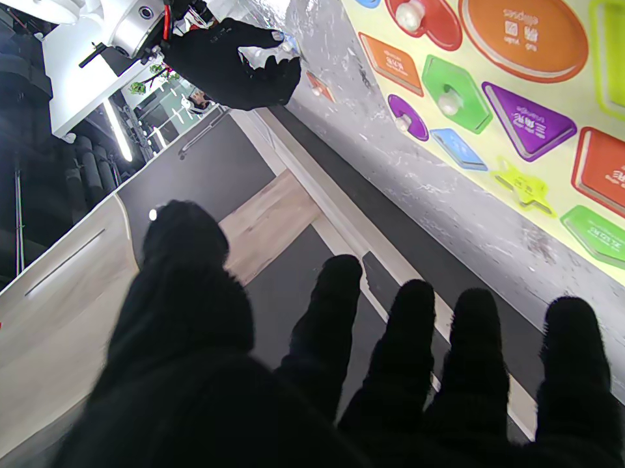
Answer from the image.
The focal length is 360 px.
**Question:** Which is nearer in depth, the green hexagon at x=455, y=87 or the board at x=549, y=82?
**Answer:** the board

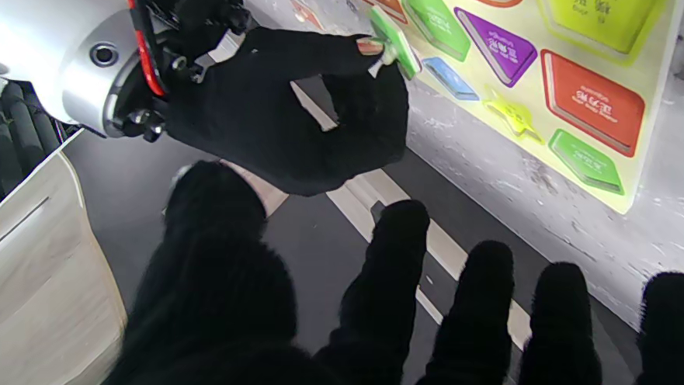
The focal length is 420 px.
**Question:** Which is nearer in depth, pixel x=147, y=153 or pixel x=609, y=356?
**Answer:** pixel x=609, y=356

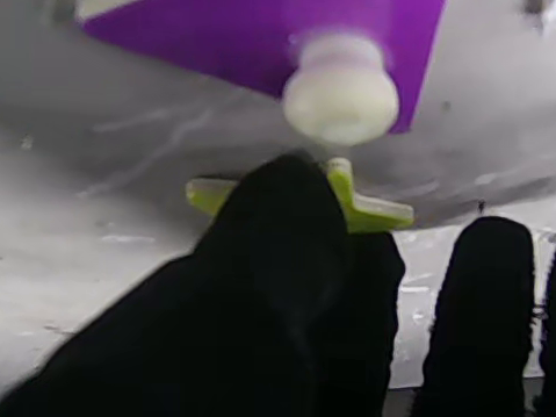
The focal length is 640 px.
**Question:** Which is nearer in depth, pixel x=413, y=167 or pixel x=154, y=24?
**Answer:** pixel x=154, y=24

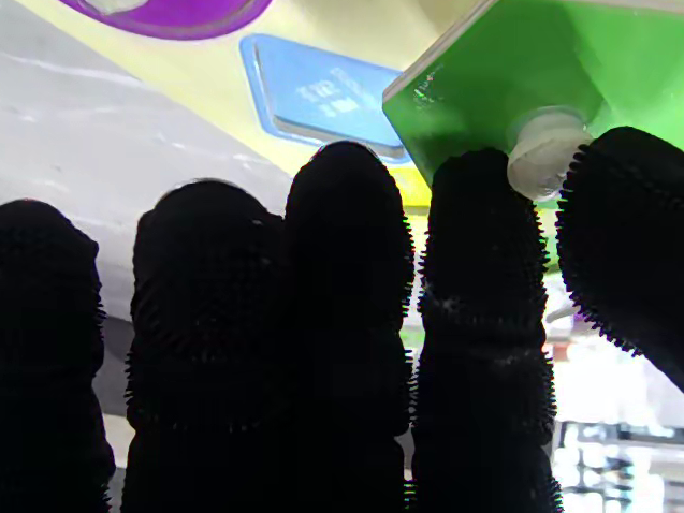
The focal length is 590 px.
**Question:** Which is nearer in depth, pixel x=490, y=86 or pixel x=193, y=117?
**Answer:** pixel x=490, y=86

